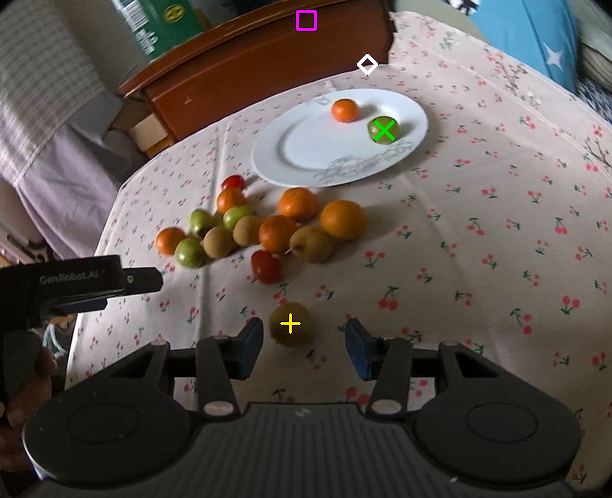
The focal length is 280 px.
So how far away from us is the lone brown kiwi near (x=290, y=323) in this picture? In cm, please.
~16.5 cm.
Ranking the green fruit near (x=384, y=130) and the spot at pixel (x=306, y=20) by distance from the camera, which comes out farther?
The spot at pixel (x=306, y=20).
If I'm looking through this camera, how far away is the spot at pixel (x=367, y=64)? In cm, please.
~40.5 cm.
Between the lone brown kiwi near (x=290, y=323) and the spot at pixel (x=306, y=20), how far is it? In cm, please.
~44.6 cm.
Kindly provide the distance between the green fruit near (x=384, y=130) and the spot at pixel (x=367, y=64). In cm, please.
~26.6 cm.
